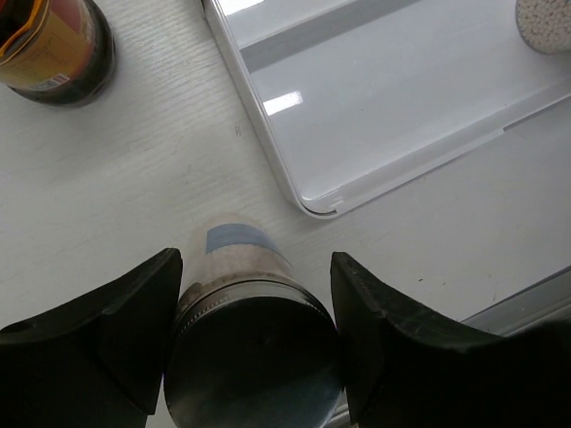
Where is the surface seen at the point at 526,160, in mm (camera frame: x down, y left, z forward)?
(-40, -181, 293)

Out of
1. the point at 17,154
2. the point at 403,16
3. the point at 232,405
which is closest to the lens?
the point at 232,405

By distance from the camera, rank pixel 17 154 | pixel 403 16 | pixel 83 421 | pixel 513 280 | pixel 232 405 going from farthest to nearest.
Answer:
1. pixel 513 280
2. pixel 403 16
3. pixel 17 154
4. pixel 232 405
5. pixel 83 421

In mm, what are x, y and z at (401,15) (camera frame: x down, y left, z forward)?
(-130, -76, 253)

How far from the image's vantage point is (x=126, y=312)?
88mm

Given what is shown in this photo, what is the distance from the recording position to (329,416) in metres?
0.094

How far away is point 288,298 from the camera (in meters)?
0.103

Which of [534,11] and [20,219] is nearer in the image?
[20,219]

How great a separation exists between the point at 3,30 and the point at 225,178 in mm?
148

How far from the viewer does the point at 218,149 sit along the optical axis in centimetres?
24.8

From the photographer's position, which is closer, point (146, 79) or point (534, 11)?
point (146, 79)

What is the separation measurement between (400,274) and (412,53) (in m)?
0.155

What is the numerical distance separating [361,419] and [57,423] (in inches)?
1.96

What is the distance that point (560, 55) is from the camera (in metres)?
0.280

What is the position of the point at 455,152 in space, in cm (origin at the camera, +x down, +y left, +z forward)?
(-4.0, -11.0, 25.2)

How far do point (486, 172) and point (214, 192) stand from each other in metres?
0.200

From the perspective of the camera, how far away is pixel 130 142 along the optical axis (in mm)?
237

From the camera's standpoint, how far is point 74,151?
231 millimetres

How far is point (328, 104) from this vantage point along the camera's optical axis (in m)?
0.252

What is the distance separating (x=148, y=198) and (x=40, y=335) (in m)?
0.187

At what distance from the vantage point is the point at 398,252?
28.4cm

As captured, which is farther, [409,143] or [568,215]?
[568,215]

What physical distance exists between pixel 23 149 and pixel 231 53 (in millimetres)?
140
